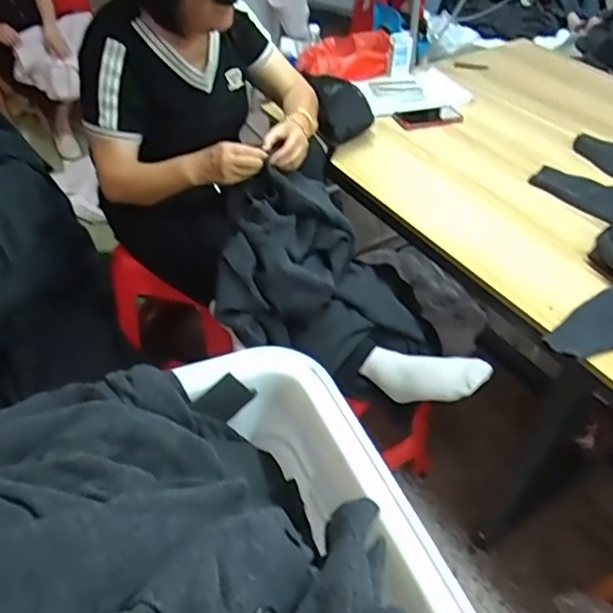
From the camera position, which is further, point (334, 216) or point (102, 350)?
point (102, 350)

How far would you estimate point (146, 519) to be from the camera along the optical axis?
557mm

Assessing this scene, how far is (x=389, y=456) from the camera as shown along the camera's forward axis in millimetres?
1528

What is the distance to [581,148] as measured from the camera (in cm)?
135.2

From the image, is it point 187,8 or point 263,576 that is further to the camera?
point 187,8

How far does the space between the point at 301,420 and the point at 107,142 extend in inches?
27.53

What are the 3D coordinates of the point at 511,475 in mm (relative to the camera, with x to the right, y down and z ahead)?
(521, 430, 1449)

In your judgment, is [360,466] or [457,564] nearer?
[360,466]

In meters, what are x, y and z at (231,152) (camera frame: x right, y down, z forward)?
(-0.135, -0.279, 1.031)

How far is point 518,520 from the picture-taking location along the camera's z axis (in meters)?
1.425

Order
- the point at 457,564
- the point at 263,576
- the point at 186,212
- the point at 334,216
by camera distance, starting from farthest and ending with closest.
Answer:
the point at 457,564, the point at 186,212, the point at 334,216, the point at 263,576

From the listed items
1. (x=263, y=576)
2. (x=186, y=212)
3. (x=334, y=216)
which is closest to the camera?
(x=263, y=576)

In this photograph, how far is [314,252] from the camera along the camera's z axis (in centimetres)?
117.2

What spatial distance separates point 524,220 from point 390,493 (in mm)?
717

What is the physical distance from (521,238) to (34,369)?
3.933ft

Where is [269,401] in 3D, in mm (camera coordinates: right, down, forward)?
(-53, 136, 817)

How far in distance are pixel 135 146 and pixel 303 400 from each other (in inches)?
26.35

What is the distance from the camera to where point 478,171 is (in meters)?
1.329

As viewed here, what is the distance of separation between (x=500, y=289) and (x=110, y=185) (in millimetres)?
777

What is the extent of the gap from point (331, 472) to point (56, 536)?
0.336 metres

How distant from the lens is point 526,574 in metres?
1.379

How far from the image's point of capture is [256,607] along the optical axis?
1.682ft

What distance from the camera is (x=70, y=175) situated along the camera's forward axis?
2.508 metres
